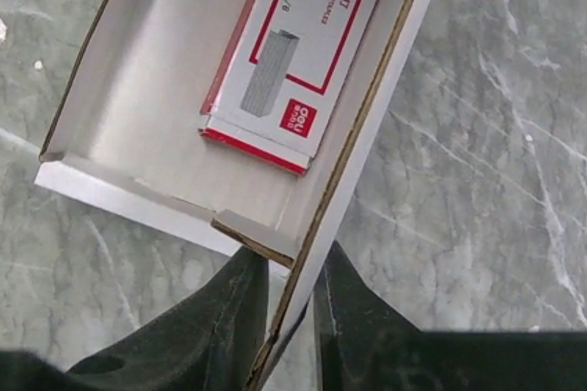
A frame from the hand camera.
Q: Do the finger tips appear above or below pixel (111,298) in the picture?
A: In the picture, the finger tips are above pixel (111,298).
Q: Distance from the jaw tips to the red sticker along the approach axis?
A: Close to 5.9 cm.
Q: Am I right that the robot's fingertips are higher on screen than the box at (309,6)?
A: No.
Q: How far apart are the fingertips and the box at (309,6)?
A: Roughly 8.7 cm.
